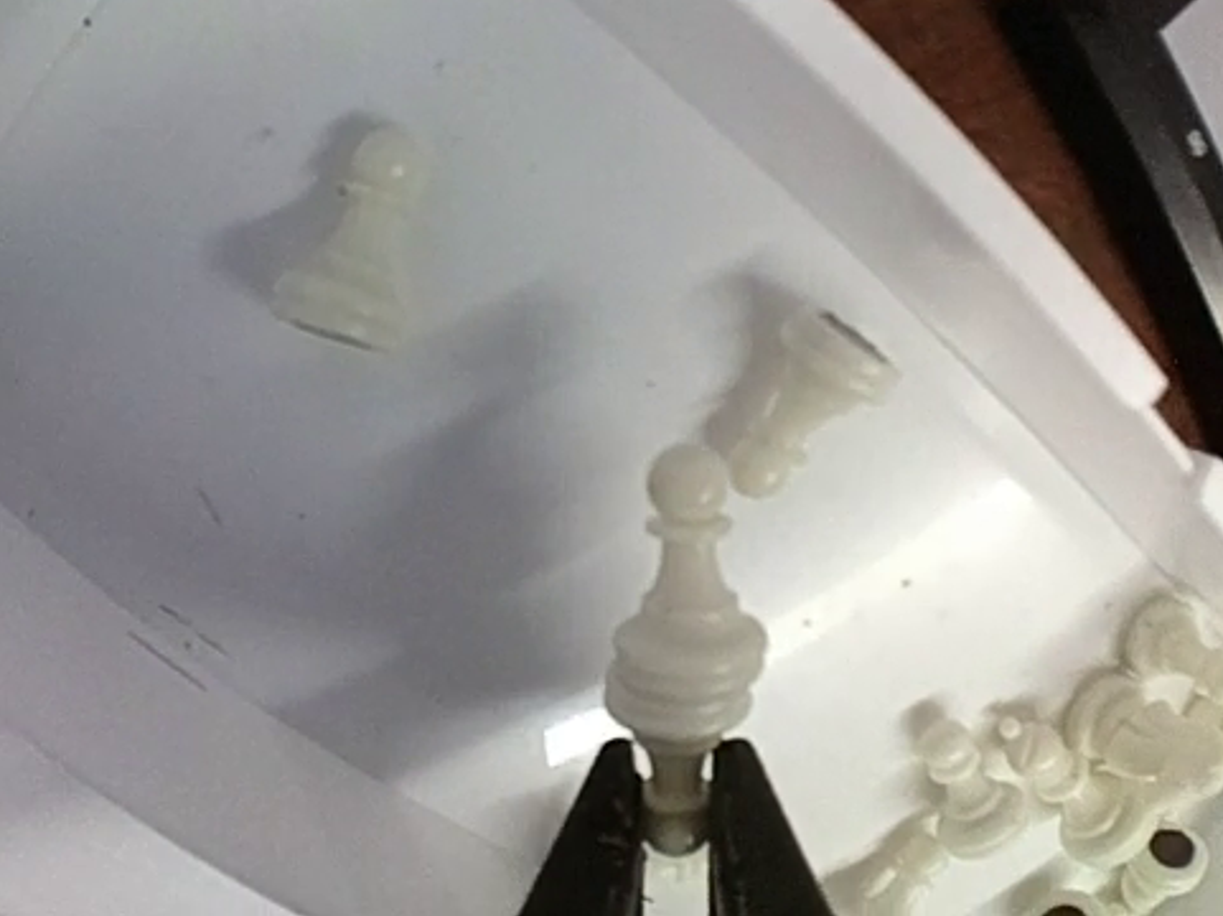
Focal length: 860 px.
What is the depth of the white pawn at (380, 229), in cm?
10.1
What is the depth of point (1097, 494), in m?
0.120
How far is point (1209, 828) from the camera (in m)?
0.146
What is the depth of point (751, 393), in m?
0.108
